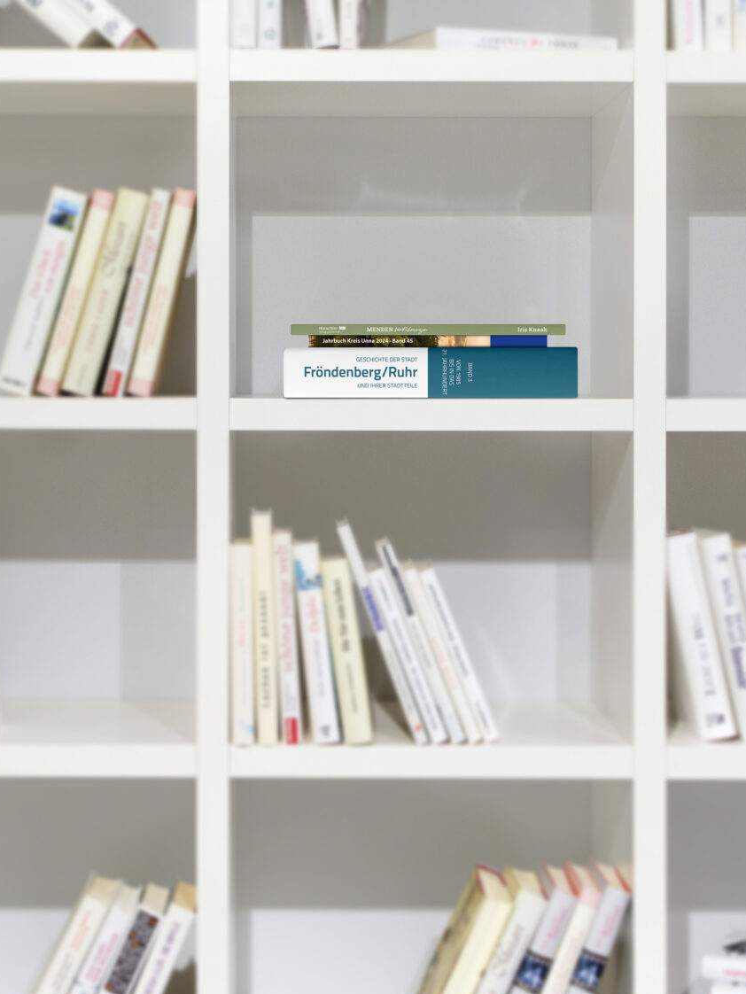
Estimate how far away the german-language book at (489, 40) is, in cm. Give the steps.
Opposite edges: (390, 43), (619, 44)
True span ≈ 24.8 cm
Apparent span = √((619 - 390)² + (44 - 43)²) = 229 px
Focal length ≈ 2220 px
Depth = focal length × true span / apparent span = 2220 × 24.8 / 229 = 240.4 cm
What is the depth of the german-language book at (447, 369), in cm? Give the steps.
Opposite edges: (282, 371), (577, 371)
True span ≈ 31.8 cm
Apparent span = 577 - 282 = 295 px
Depth = focal length × true span / apparent span = 2220 × 31.8 / 295 = 239.3 cm
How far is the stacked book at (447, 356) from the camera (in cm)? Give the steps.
Opposite edges: (282, 360), (577, 360)
True span ≈ 31.7 cm
Apparent span = 577 - 282 = 295 px
Depth = focal length × true span / apparent span = 2220 × 31.7 / 295 = 238.6 cm
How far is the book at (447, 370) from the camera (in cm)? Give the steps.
Opposite edges: (283, 371), (576, 371)
True span ≈ 31.6 cm
Apparent span = 576 - 283 = 293 px
Depth = focal length × true span / apparent span = 2220 × 31.6 / 293 = 239.4 cm
